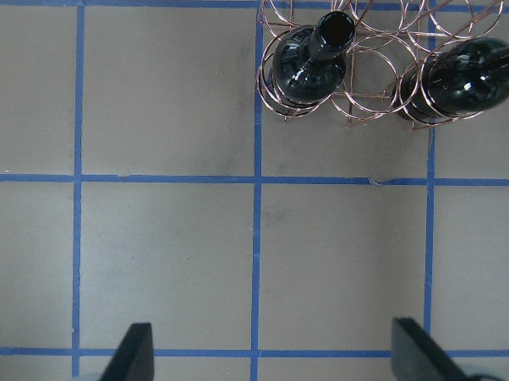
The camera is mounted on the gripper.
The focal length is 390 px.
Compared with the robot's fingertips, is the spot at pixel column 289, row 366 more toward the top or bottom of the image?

Bottom.

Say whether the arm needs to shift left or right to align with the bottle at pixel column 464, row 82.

Right.

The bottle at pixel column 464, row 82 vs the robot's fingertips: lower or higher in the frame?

Higher.

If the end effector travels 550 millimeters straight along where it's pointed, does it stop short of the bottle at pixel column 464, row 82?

No.

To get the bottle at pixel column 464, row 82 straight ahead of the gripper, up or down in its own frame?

Up.

